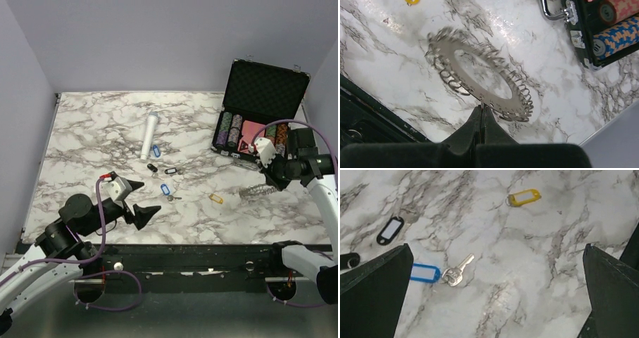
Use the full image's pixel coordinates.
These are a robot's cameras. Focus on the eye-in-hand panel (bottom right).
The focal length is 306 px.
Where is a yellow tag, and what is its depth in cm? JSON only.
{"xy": [525, 196], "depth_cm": 47.9}
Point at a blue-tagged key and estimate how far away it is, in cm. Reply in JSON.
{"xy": [426, 273], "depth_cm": 39.1}
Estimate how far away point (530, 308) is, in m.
0.379
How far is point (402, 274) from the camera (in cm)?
13.7
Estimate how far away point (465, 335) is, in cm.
35.4
